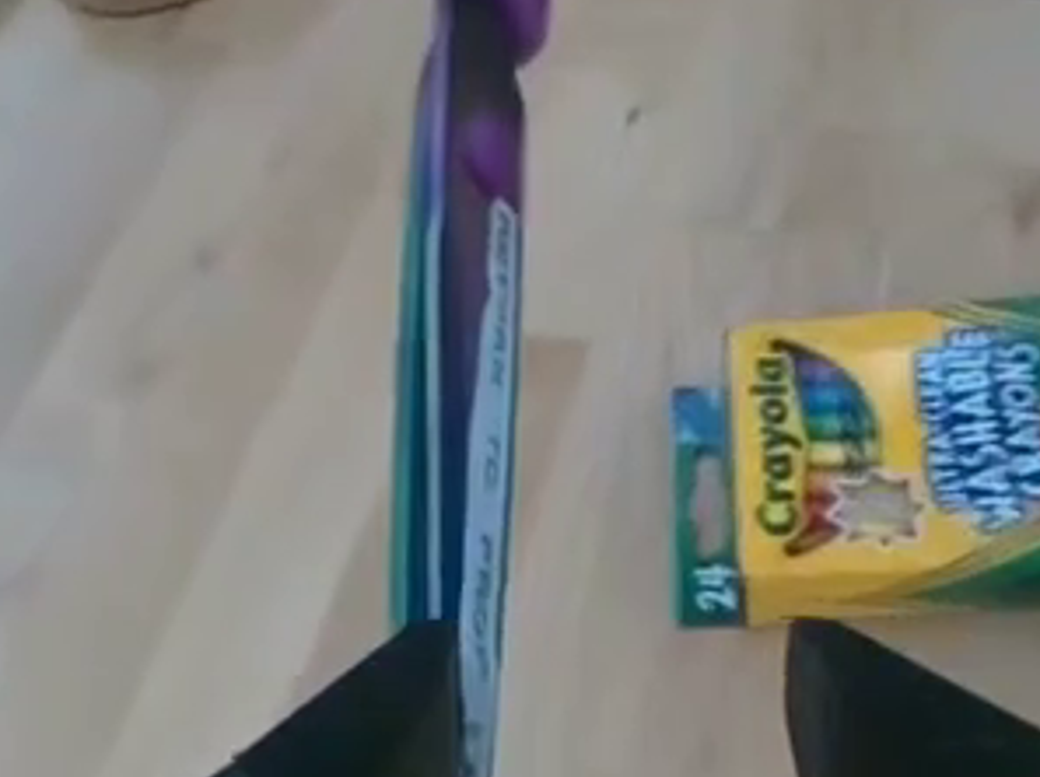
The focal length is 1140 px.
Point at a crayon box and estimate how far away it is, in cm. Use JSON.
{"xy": [929, 467], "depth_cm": 26.0}
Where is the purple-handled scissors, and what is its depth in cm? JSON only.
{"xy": [463, 215], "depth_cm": 12.2}
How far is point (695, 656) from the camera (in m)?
0.279
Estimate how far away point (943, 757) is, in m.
0.075
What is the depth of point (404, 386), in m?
0.112
